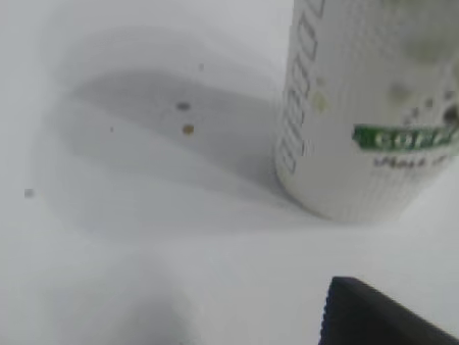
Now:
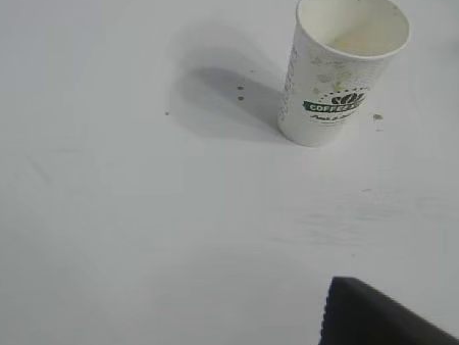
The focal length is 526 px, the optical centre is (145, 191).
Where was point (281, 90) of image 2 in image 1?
[274, 100]
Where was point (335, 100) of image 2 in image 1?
[454, 115]
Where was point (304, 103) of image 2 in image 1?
[356, 131]
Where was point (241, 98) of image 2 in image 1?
[189, 129]
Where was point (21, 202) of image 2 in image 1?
out of view
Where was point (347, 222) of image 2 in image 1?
out of view
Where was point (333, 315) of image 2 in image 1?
on the gripper
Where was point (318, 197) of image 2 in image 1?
out of view
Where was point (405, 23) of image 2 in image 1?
out of view
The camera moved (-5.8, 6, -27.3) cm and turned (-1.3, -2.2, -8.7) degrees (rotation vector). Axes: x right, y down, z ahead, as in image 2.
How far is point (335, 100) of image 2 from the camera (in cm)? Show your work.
In image 1: (454, 115)
Lens distortion: small
With the camera's turn undone = (454, 115) rotated by (1.3, 2.2, 8.7) degrees = (492, 151)
Shift in x = 492 - 335 = 157 px
Pixels from centre = 492 - 145 = 347 px
Depth = (focal length · move right - pixels from centre · move ahead) / shift = (526 · (-5.8) - 347 · (-27.3)) / 157 = (-3050.8 - (-9473.1)) / 157 = 6422.3 / 157 = 40.9 cm
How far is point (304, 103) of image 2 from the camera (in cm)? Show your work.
In image 1: (356, 131)
Lens distortion: small
With the camera's turn undone = (356, 131) rotated by (1.3, 2.2, 8.7) degrees = (388, 153)
Shift in x = 388 - 304 = 84 px
Pixels from centre = 388 - 145 = 243 px
Depth = (focal length · move right - pixels from centre · move ahead) / shift = (526 · (-5.8) - 243 · (-27.3)) / 84 = (-3050.8 - (-6633.9)) / 84 = 3583.1 / 84 = 42.7 cm
